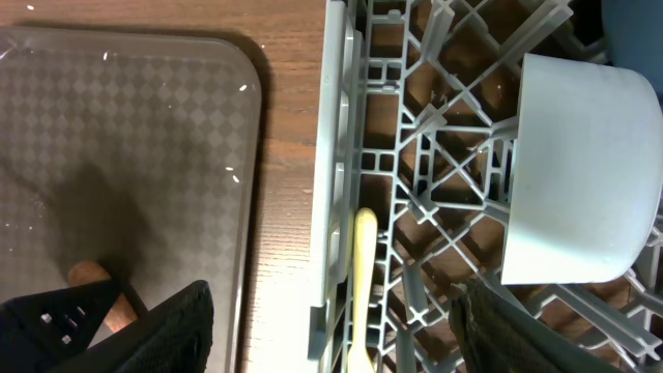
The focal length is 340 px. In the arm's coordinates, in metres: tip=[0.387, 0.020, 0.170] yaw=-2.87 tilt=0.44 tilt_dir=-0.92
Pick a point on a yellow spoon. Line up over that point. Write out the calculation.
Yellow spoon: at (357, 355)
Going straight down, the gripper lands at: (365, 228)
Offset right in the picture ≈ -0.007 m
Offset up in the picture ≈ -0.102 m
Picture right, in the arm's axes = (cos(yaw), sin(yaw)) = (cos(-2.87), sin(-2.87)) = (-0.963, -0.268)
Picture up, in the arm's axes = (-sin(yaw), cos(yaw)) = (0.268, -0.963)
Move = offset right × picture right + offset up × picture up = -0.007 × (-0.963, -0.268) + (-0.102) × (0.268, -0.963) = (-0.021, 0.100) m
New position = tip + move = (0.387, 0.020) + (-0.021, 0.100) = (0.366, 0.120) m
Distance to move = √((-0.021)² + 0.100²) = 0.102 m
Lined up to begin with (within 0.02 m)? 0.102 ≥ 0.02, so no
